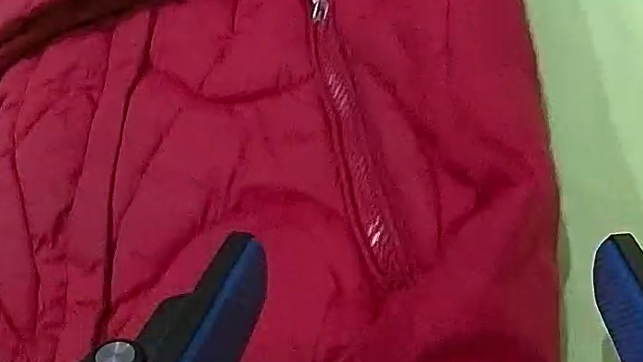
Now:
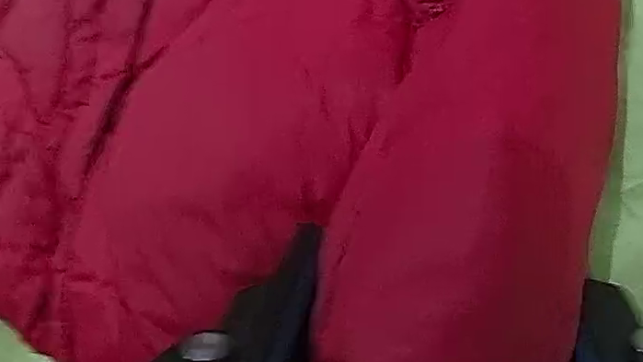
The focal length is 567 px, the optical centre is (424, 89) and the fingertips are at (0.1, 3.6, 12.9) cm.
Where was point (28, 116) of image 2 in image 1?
[6, 330]
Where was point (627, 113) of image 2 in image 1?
out of view
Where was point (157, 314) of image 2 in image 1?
out of view
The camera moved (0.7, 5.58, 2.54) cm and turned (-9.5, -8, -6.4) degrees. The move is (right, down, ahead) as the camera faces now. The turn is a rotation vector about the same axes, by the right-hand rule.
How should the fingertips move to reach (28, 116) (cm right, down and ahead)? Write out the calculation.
Same point in image 1: (6, 330)
Lens distortion: too large to triangulate
Depth: about 25.0 cm
Right of the camera: about -21.3 cm
Down from the camera: about 1.4 cm
From the fingertips = (right, down, depth) - fingertips = (-21.3, 1.4, 25.0) - (0.1, 3.6, 12.9) = (-21.4, -2.2, 12.1) cm
Would closing now pinch that exact spot? no
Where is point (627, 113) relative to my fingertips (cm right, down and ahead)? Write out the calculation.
Same point in image 1: out of view, so can't triangulate
Depth: about 13.9 cm
Right of the camera: about 5.2 cm
Down from the camera: about 0.6 cm
From the fingertips = (right, down, depth) - fingertips = (5.2, 0.6, 13.9) - (0.1, 3.6, 12.9) = (5.1, -3.0, 1.0) cm
Would closing now pinch that exact spot? no
